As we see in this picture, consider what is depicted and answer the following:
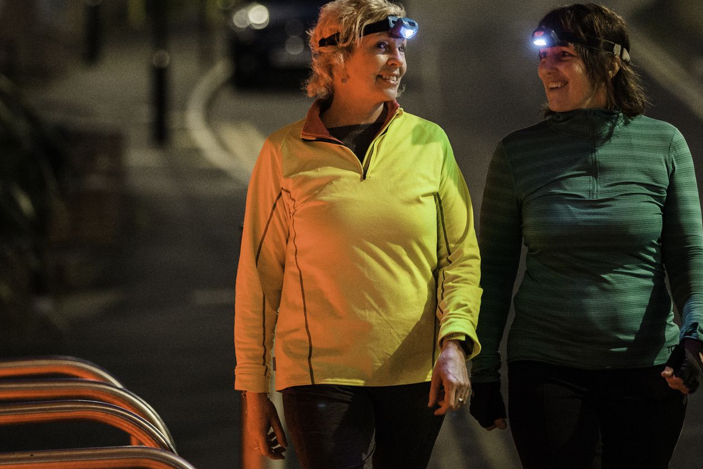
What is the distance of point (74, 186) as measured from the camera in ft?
92.7

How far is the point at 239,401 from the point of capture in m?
18.9

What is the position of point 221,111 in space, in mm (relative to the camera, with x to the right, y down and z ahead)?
(-1729, -1641, 49664)

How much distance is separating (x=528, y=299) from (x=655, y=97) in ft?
126

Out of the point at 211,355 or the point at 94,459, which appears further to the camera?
the point at 211,355

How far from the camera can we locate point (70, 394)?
368 inches

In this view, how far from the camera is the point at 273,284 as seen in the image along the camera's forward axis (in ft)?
30.0

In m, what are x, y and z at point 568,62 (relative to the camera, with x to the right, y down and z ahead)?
(0.53, -0.42, 9.15)

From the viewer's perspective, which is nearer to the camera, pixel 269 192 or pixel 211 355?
pixel 269 192

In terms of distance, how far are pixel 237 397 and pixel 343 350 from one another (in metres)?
10.4

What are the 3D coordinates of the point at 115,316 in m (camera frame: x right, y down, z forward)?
(-1.58, 0.55, 24.91)

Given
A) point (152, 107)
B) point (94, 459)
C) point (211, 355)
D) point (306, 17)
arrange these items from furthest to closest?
point (306, 17) → point (152, 107) → point (211, 355) → point (94, 459)

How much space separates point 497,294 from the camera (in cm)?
928

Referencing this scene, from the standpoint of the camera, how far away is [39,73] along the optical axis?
53816mm

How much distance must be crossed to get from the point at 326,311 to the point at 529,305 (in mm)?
528

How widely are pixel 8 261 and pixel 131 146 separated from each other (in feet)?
68.0

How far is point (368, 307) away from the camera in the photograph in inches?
349

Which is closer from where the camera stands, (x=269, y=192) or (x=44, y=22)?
(x=269, y=192)

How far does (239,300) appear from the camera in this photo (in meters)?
9.11

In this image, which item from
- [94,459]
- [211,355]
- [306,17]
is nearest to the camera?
[94,459]

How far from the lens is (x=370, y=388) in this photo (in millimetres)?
8941

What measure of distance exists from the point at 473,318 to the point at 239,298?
63 cm

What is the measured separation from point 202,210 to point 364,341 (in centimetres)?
2533
